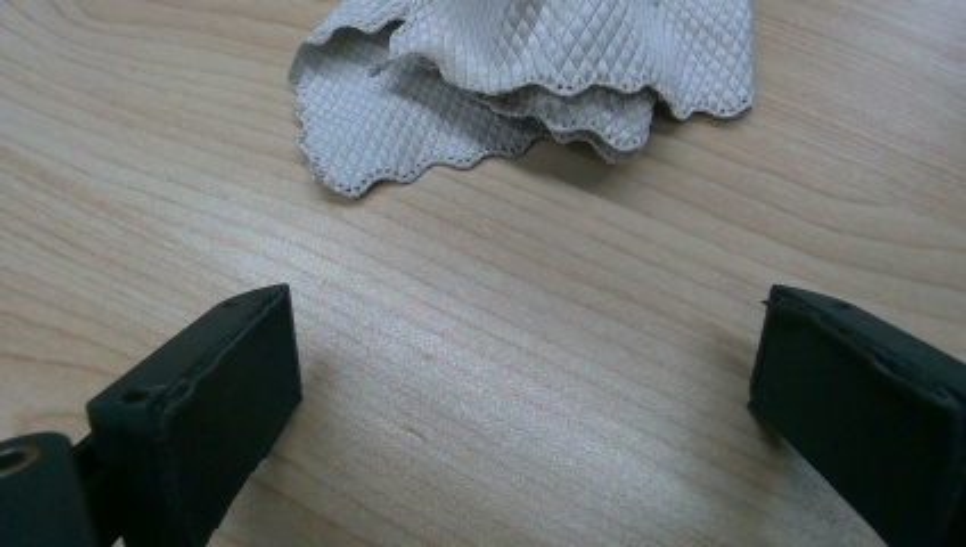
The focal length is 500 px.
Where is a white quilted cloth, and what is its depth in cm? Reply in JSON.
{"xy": [572, 83], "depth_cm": 10.3}
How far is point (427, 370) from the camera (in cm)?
9.9
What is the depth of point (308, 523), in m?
0.086
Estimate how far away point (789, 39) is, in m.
0.143
